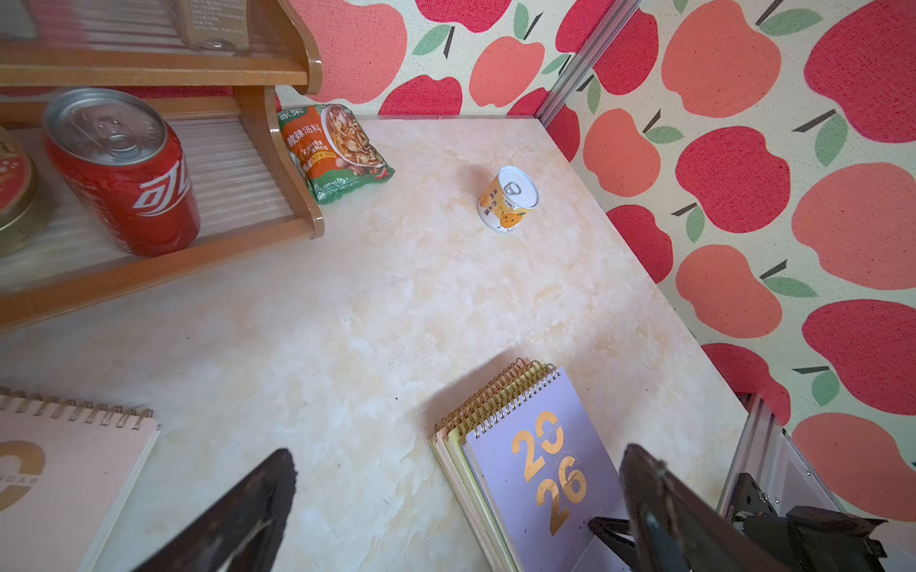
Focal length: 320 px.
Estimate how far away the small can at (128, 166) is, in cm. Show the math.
Actual size ≈ 7.1 cm
Edges: (83, 202), (173, 131)
Apparent size = √((173 - 83)² + (202 - 131)²) = 115 px
Depth = focal length × actual size / apparent size = 320 × 7.1 / 115 = 19.8 cm
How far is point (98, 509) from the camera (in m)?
0.200
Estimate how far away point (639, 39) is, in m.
0.630
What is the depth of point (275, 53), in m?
0.235
